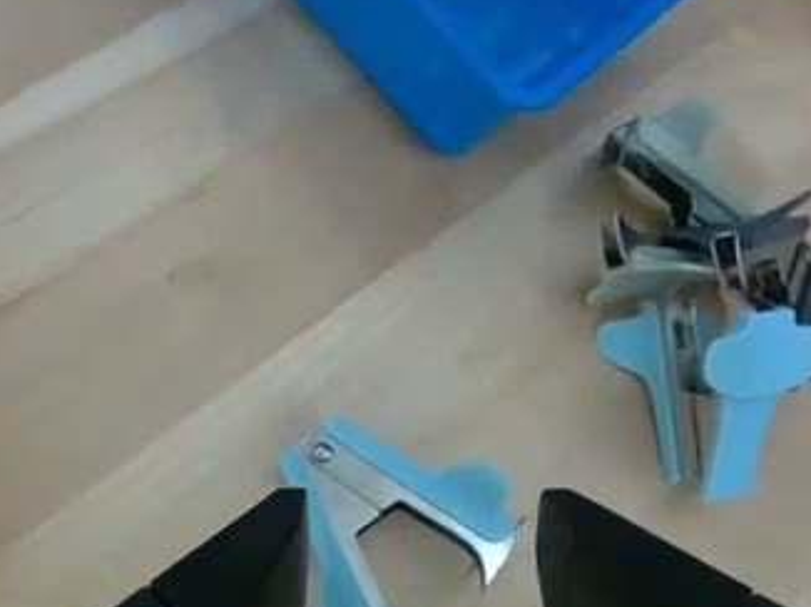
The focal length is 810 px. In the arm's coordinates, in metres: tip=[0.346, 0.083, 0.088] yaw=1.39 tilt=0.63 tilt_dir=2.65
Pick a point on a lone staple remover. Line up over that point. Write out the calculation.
Lone staple remover: pixel (371, 481)
Going straight down, the gripper lands at: (306, 552)
Offset right in the image ≈ 0.013 m
Offset up in the image ≈ 0.017 m
Image right, in the arm's axes = (cos(yaw), sin(yaw)) = (cos(1.39), sin(1.39)) = (0.180, 0.984)
Image up, in the arm's axes = (-sin(yaw), cos(yaw)) = (-0.984, 0.180)
Move = offset right · image right + offset up · image up = 0.013 · (0.180, 0.984) + 0.017 · (-0.984, 0.180) = (-0.014, 0.016) m
Target = tip + move = (0.346, 0.083) + (-0.014, 0.016) = (0.332, 0.099) m
Length of the move = √((-0.014)² + 0.016²) = 0.021 m
Lined up to begin with (within 0.02 m)? 0.021 ≥ 0.02, so no
